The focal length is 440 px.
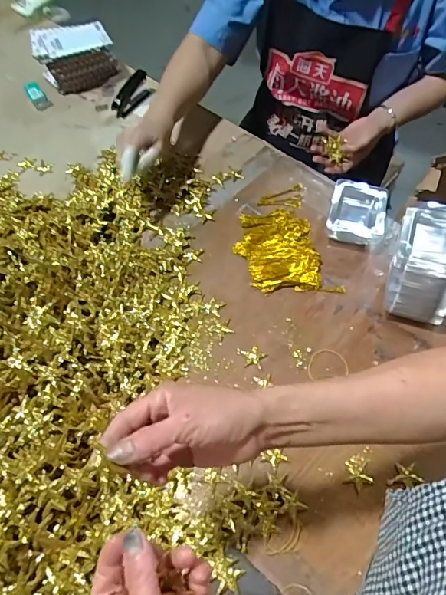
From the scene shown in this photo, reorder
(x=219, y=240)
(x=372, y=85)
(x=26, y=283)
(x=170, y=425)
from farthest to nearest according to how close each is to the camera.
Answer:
(x=372, y=85) > (x=219, y=240) > (x=26, y=283) > (x=170, y=425)

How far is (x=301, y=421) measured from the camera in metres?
0.340

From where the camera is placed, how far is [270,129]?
1025mm

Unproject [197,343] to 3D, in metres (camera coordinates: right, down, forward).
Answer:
(-0.036, 0.065, 0.619)

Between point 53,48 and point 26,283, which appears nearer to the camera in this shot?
point 26,283

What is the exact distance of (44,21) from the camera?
3.641 ft

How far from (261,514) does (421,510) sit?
308 millimetres

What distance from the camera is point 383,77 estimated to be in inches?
33.19

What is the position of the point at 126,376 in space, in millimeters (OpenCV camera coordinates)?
(-121, 100, 559)

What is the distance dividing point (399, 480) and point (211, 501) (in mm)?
219

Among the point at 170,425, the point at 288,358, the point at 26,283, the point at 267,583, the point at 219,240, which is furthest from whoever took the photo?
the point at 219,240

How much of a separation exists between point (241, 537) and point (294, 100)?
0.831m

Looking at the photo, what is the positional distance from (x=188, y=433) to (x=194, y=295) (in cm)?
35.8

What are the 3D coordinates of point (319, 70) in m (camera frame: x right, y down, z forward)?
(0.186, -0.439, 0.861)

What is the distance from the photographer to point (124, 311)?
2.019 ft

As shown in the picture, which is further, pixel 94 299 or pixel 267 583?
pixel 94 299

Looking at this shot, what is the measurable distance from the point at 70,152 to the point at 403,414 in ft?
2.538

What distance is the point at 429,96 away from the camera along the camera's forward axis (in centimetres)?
87.6

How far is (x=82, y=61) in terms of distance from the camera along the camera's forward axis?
0.898 m

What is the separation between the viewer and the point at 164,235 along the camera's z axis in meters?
0.719

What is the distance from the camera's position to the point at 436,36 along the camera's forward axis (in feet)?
2.665

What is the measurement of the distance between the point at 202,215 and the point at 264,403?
0.463 m
